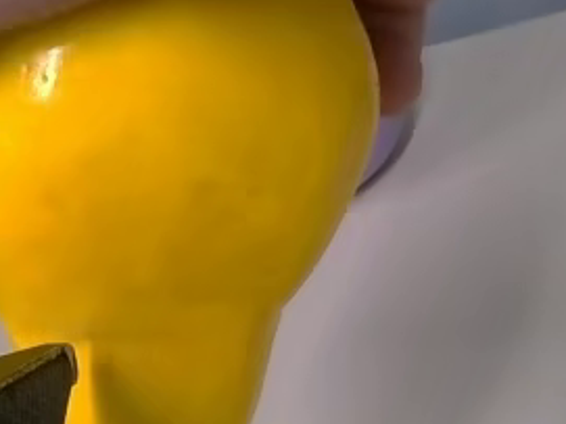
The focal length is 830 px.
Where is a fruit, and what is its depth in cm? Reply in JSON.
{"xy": [153, 207], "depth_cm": 9.3}
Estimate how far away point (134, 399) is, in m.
0.114
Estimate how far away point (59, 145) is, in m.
0.089
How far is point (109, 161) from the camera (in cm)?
9.0
